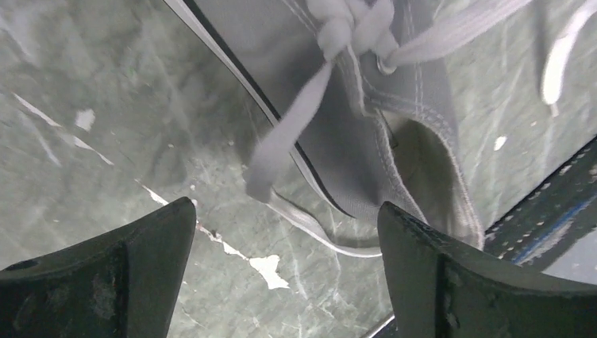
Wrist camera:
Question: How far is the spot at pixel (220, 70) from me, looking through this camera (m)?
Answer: 0.146 metres.

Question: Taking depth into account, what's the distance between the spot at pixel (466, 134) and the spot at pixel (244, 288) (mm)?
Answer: 169 millimetres.

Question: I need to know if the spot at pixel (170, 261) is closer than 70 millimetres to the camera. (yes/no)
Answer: No.

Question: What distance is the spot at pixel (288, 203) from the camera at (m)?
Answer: 0.192 metres.

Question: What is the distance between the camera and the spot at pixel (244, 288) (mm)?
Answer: 209 millimetres.

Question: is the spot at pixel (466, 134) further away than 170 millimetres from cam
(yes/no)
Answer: Yes.

